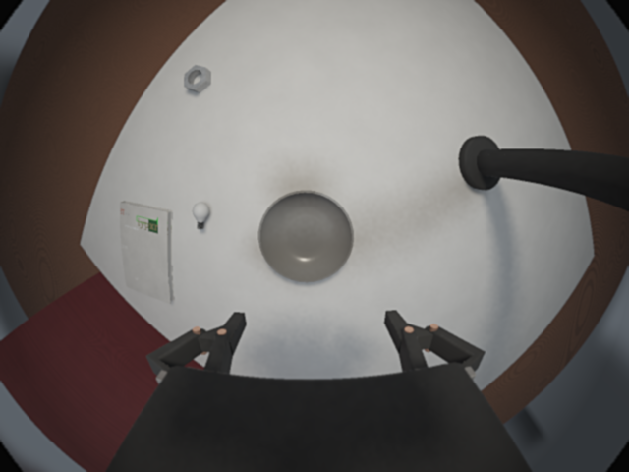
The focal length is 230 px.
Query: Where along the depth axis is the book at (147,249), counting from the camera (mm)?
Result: Roughly 336 mm
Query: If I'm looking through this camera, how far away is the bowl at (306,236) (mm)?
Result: Roughly 338 mm
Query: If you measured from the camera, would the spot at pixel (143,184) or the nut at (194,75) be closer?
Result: The nut at (194,75)
